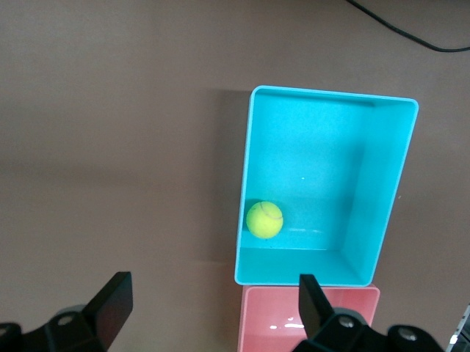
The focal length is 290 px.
tool tip to the yellow-green tennis ball at (x=265, y=221) along axis (inches)	12.4
side offset the blue bin at (x=325, y=153) (inches; positive means right)	+6.9
the blue bin at (x=325, y=153) observed depth (inches)	20.3
the yellow-green tennis ball at (x=265, y=221) sideways correction (inches; count right as positive)	+2.4
